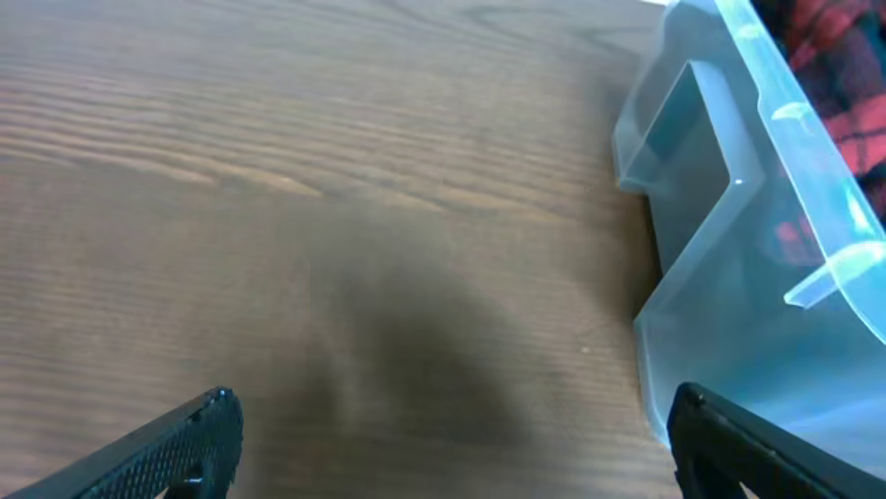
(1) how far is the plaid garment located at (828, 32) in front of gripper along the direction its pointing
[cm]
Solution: Approximately 12.9 centimeters
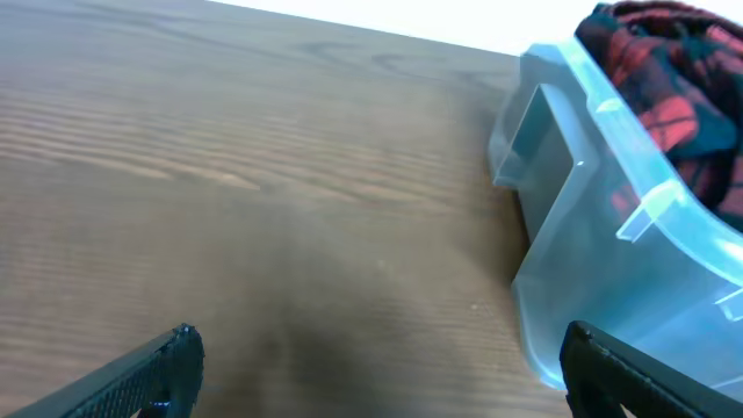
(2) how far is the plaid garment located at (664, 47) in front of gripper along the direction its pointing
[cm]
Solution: Approximately 16.6 centimeters
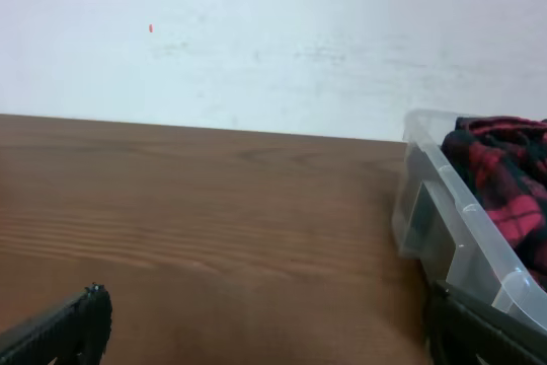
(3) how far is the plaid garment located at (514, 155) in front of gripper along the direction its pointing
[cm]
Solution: Approximately 16.9 centimeters
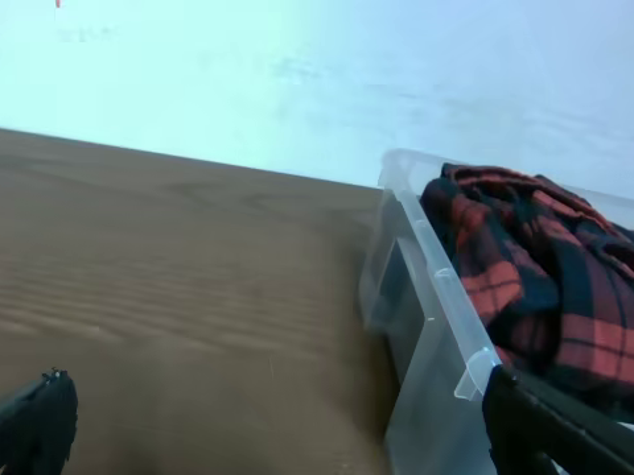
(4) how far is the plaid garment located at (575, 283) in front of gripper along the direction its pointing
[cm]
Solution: Approximately 12.5 centimeters
